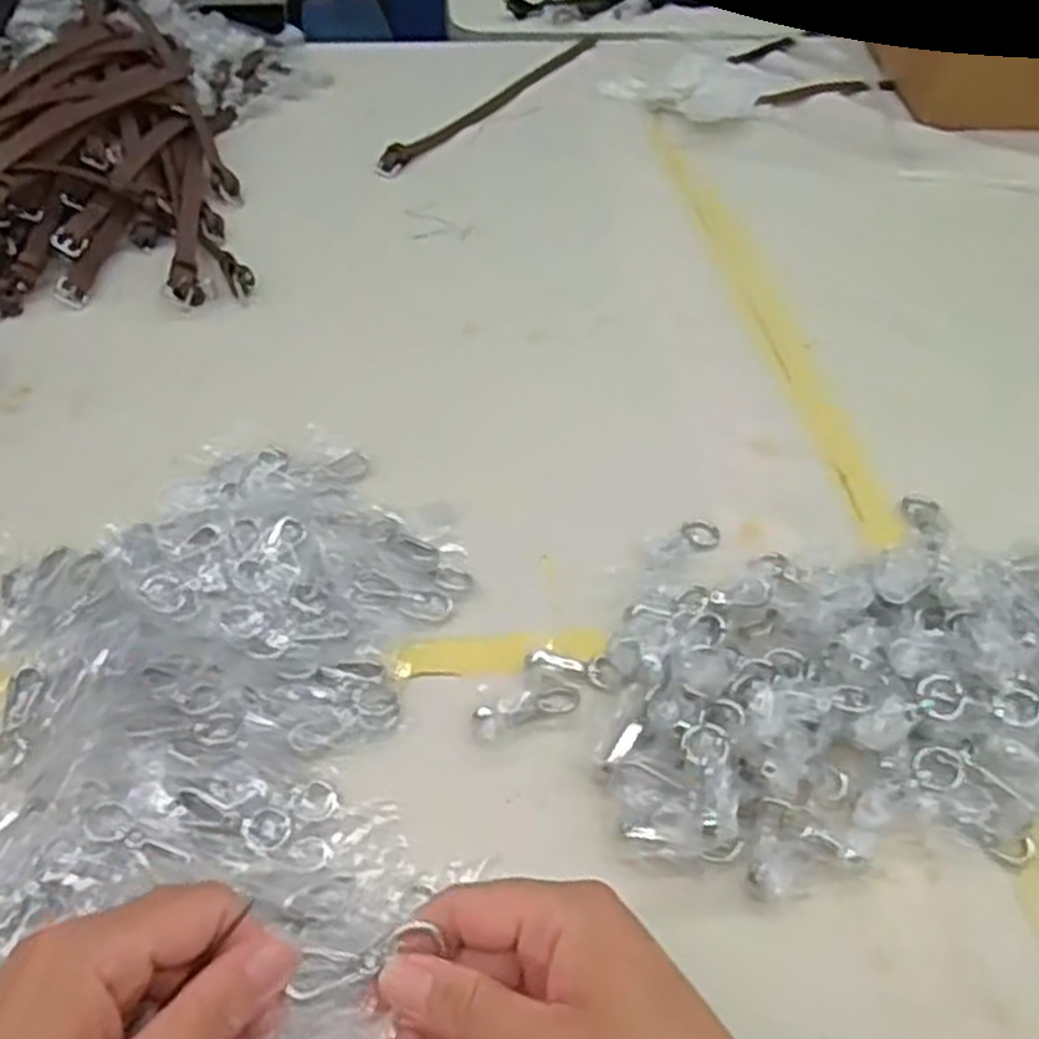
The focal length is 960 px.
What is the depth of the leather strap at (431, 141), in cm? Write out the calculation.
Edge pixels: (377, 168), (596, 36)
Physical size ~ 26.7 cm
Size in the image = sqrt((596 - 377)**2 + (168 - 36)**2) = 256 px
Depth = focal length * physical size / size in the image = 960 * 26.7 / 256 = 100.1 cm
